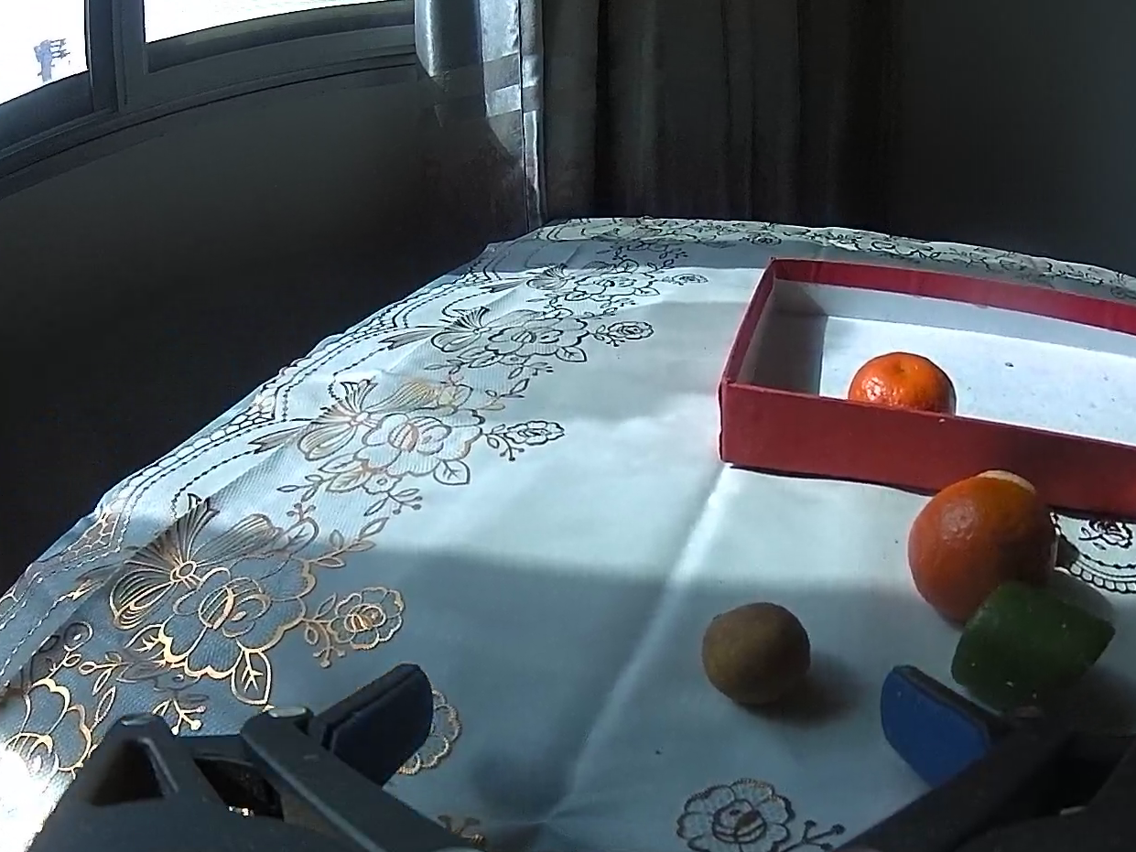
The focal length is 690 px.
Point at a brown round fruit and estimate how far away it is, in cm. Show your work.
Position in the image: (755, 654)
Endpoints: (705, 672), (808, 638)
Apparent size = √((808 - 705)² + (672 - 638)²) = 108 px
Real size ≈ 2.7 cm
Depth = focal length × real size / apparent size = 690 × 2.7 / 108 = 17.3 cm
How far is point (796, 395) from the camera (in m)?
0.236
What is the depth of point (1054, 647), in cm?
14.4
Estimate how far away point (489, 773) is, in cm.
15.3
